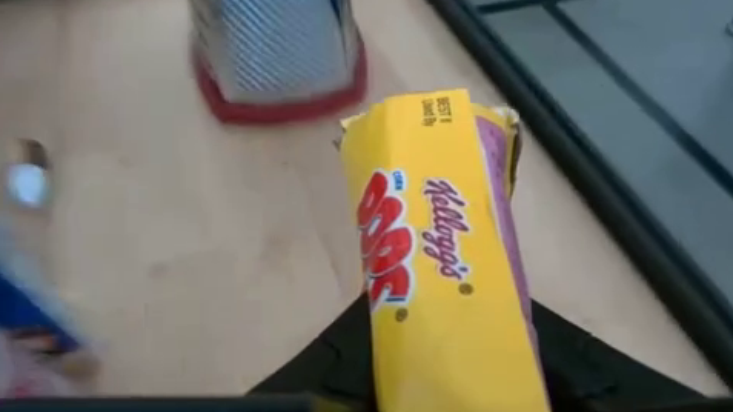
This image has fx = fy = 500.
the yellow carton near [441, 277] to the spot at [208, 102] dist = 31 centimeters
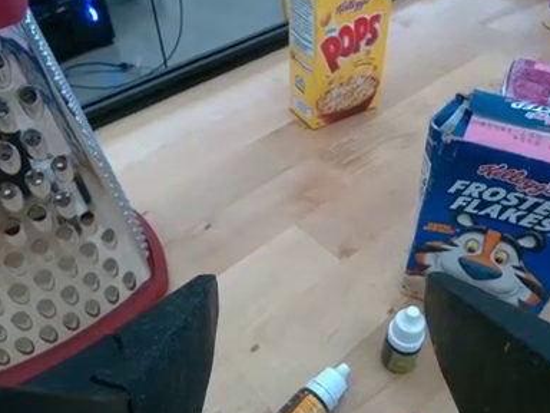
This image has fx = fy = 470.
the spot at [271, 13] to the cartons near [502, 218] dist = 270 centimeters
